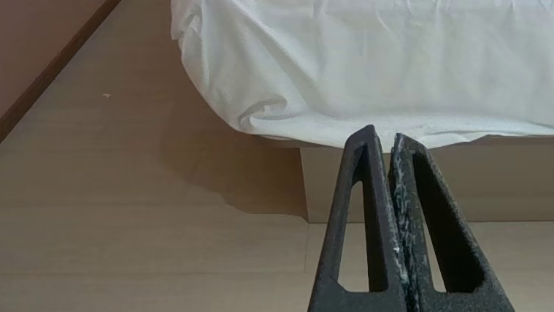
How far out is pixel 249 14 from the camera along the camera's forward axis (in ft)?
2.337

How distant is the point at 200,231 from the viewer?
108.5cm

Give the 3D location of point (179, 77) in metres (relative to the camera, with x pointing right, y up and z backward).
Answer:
(-0.298, 0.245, -1.572)

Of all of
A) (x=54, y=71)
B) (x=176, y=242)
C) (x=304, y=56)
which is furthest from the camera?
(x=54, y=71)

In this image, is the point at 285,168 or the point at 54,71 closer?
the point at 285,168

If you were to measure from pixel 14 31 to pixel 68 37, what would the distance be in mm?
241

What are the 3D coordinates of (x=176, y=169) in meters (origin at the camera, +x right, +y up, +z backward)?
(-0.247, -0.035, -1.248)

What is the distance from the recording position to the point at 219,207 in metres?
1.130

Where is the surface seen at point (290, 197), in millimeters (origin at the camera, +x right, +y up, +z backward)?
(33, -98, -1122)

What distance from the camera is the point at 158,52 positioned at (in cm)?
170.0

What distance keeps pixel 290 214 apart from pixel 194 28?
490 mm

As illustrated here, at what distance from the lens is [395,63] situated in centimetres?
72.1

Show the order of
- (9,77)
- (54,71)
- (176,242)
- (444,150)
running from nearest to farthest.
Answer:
(444,150) → (176,242) → (9,77) → (54,71)

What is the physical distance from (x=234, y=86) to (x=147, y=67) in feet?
3.048

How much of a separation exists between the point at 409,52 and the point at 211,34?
0.300 m

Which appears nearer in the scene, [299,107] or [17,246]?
[299,107]

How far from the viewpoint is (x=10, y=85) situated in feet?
4.816

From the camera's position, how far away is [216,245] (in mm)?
1049

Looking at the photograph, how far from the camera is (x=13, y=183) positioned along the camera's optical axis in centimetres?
128.8

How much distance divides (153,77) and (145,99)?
121mm

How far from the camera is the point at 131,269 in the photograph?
1.038 metres

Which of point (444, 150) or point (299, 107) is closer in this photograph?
point (299, 107)

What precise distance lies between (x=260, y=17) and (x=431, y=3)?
0.250 m
